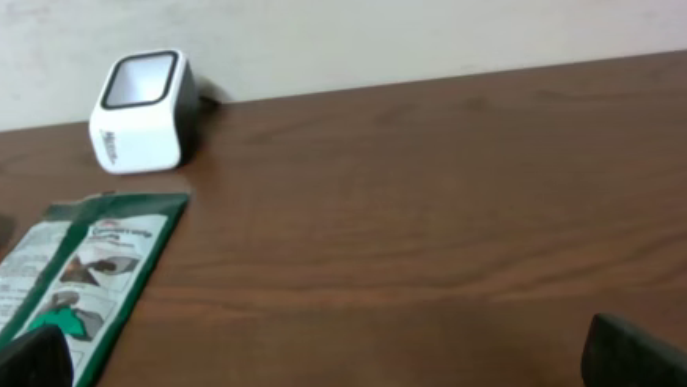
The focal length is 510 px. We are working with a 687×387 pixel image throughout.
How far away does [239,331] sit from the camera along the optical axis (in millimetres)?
318

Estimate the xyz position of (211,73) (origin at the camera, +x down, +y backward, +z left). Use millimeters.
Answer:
(-145, -602, 159)

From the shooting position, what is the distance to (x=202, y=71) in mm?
601

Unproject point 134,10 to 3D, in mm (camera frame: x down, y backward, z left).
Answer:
(-209, -562, 238)

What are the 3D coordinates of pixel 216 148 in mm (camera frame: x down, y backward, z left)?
(-47, -529, 134)

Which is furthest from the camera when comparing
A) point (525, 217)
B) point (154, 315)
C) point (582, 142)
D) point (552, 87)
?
point (552, 87)

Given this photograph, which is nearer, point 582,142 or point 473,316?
point 473,316

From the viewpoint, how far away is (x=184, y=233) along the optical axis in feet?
1.345

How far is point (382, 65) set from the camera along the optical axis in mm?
593

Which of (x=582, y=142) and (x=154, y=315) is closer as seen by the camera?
(x=154, y=315)

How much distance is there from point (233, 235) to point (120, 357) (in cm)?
12.4

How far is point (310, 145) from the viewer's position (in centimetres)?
50.6

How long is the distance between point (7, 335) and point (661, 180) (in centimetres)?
47.3

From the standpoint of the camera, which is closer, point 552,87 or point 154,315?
point 154,315

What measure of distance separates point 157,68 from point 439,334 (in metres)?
0.392

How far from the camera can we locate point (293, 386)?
0.281 metres

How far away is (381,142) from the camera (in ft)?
1.618

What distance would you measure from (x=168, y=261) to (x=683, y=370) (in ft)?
1.179

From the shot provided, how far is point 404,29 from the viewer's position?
56.9cm

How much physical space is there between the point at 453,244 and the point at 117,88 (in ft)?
1.213

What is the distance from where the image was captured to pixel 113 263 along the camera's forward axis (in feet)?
1.210

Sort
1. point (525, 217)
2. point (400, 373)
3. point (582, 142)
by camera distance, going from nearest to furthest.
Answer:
point (400, 373)
point (525, 217)
point (582, 142)

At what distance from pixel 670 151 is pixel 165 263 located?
0.408 m
